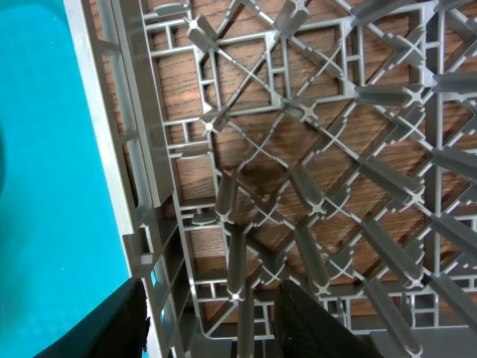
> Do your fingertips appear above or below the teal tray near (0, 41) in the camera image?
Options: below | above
below
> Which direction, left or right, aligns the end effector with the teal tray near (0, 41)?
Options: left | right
left
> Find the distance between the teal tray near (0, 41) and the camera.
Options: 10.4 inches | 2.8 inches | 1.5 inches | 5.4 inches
10.4 inches
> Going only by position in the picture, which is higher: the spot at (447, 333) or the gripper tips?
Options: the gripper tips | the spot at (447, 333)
the gripper tips
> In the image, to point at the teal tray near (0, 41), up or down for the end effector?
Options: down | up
up
